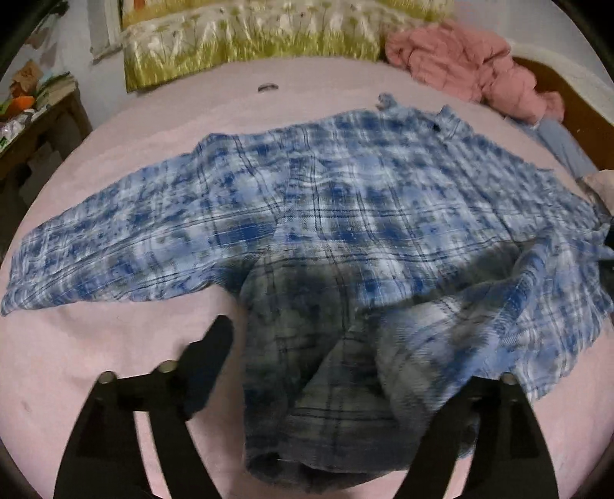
Which of pixel (x=368, y=241) and pixel (x=459, y=119) is at the front, depth-wise?
pixel (x=368, y=241)
What's the straight distance from pixel (x=368, y=241) over to pixel (x=459, y=119) (cm)?
about 38.7 cm
how much behind pixel (x=124, y=181) is pixel (x=441, y=155)
Answer in cm.
about 4.7 cm
Of pixel (x=287, y=413) and pixel (x=162, y=117), which lies nearer to the camera?
pixel (x=287, y=413)
Given 10 cm, is pixel (x=385, y=181) nearer the camera than that? True or false?
false
what is distance between pixel (x=162, y=117) and pixel (x=287, y=413)
Answer in cm.
about 56.9 cm
